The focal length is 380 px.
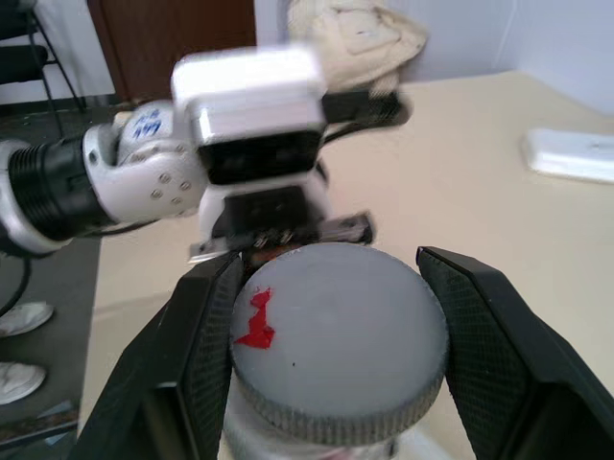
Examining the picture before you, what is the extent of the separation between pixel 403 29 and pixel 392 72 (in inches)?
4.44

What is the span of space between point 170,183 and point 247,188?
0.081 metres

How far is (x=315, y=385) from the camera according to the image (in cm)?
7.2

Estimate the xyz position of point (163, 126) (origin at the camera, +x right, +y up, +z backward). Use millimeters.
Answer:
(-74, 54, -204)

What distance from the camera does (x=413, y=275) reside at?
0.093 meters

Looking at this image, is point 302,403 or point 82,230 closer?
point 302,403

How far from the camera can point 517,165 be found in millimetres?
535

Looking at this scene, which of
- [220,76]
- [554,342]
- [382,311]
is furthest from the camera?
[220,76]

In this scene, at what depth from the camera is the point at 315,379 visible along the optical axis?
2.86 inches

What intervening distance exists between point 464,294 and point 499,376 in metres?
0.018

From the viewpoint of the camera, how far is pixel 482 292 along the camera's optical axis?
0.070 m

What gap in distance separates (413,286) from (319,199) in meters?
0.082

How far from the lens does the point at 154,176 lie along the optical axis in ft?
0.661

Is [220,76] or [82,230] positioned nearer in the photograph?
[220,76]

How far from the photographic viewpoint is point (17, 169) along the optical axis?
20.7 centimetres

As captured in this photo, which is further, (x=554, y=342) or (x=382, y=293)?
(x=382, y=293)

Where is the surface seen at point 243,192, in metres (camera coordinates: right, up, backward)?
(-0.022, 0.013, -0.143)

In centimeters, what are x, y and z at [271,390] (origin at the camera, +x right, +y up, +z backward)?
(-0.6, -3.1, -7.2)

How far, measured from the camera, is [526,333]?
2.42 inches

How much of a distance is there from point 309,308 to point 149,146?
0.495 ft

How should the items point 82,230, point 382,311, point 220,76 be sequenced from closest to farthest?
point 382,311 < point 220,76 < point 82,230

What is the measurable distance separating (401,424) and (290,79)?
0.099 meters

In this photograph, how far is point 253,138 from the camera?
0.120m
